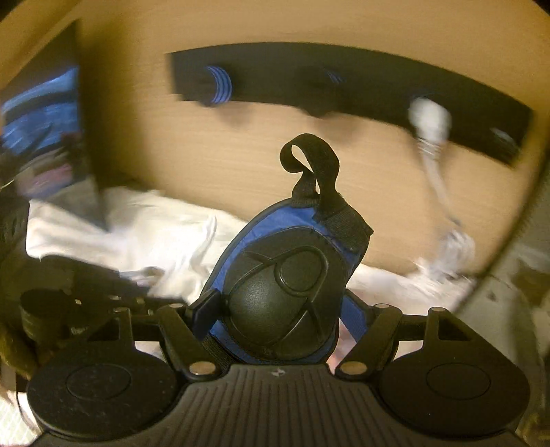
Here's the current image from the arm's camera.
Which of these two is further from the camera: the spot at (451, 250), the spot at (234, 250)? the spot at (451, 250)
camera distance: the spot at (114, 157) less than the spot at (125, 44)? no
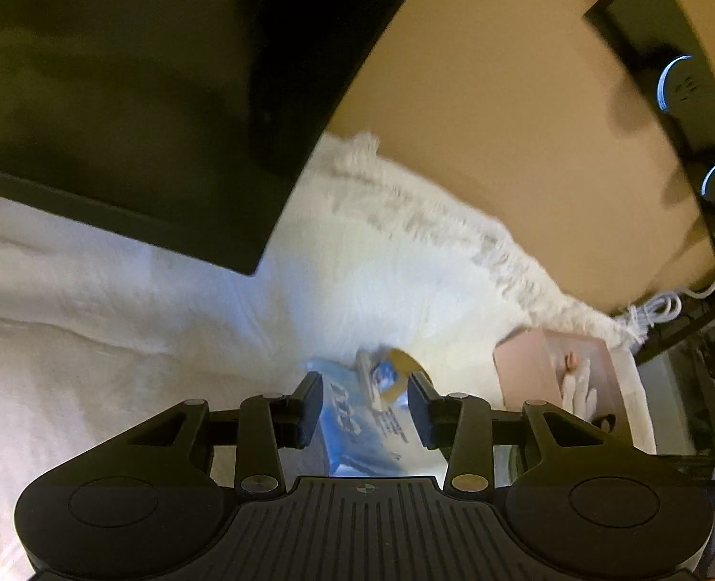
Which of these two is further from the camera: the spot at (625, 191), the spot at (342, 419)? the spot at (625, 191)
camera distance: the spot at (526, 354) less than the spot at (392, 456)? no
